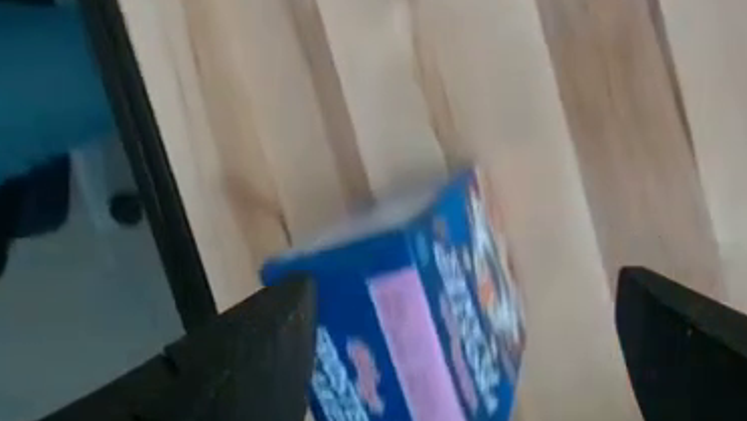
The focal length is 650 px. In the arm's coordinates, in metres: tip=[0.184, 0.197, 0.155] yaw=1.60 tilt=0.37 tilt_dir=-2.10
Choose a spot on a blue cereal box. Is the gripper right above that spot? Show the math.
Blue cereal box: pixel (411, 347)
Going straight down, the gripper lands at: (566, 163)
Gap right in the picture ≈ -0.025 m
Gap up in the picture ≈ -0.030 m
Picture right, in the arm's axes = (cos(yaw), sin(yaw)) = (cos(1.60), sin(1.60)) = (-0.029, 1.000)
Picture up, in the arm's axes = (-sin(yaw), cos(yaw)) = (-1.000, -0.029)
Move = gap right × picture right + gap up × picture up = -0.025 × (-0.029, 1.000) + (-0.030) × (-1.000, -0.029) = (0.031, -0.024) m
New position = tip + move = (0.184, 0.197) + (0.031, -0.024) = (0.215, 0.173) m
Distance to move = √(0.031² + (-0.024)²) = 0.039 m
Lined up (within 0.02 m)? 0.039 ≥ 0.02, so no
